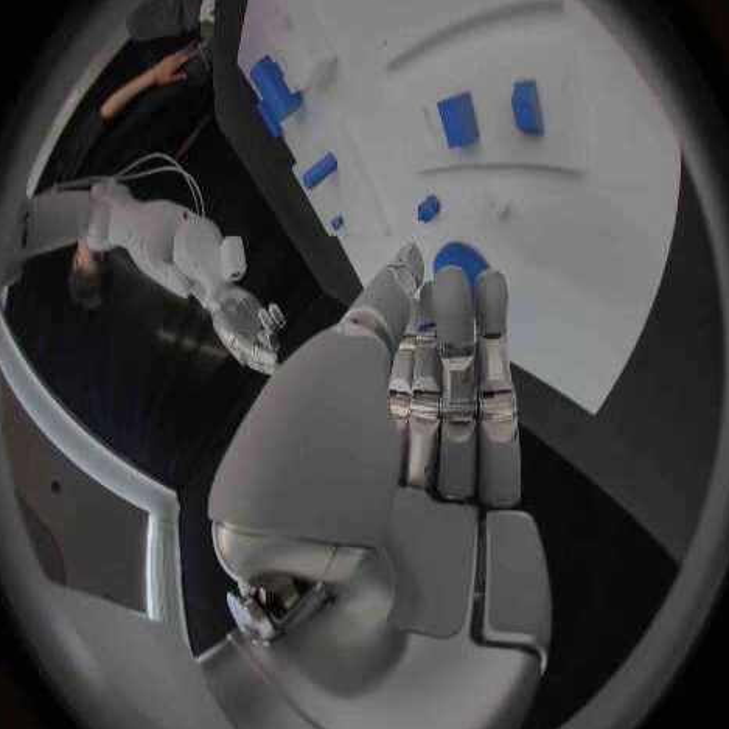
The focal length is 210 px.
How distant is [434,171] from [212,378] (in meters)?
1.347

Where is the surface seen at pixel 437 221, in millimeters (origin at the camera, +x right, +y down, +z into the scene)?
(63, -98, 158)

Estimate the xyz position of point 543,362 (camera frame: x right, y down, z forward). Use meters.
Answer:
(0.170, -0.001, 0.157)

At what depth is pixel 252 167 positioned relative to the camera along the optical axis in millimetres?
409

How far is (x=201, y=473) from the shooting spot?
1077 millimetres

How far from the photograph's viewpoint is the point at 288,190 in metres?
0.361

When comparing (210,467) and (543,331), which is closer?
(543,331)

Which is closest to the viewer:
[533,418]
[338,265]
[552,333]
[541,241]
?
[541,241]

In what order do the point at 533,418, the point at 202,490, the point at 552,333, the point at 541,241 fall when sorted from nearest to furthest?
the point at 541,241, the point at 552,333, the point at 533,418, the point at 202,490

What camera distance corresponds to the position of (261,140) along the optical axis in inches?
10.98

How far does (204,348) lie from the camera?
3.188 feet

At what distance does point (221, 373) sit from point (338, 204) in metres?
1.196

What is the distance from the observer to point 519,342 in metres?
0.169

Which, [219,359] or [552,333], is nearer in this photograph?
[552,333]

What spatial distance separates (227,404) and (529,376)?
1462 mm

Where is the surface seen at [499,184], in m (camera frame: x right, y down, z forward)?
(0.083, -0.088, 0.094)

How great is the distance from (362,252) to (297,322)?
0.991 m

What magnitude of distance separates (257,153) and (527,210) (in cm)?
49.7

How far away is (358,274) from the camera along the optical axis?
0.379m

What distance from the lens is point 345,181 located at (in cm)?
19.6

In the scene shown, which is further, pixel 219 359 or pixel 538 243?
pixel 219 359

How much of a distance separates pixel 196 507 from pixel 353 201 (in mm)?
1567

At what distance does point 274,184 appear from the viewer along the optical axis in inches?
15.24
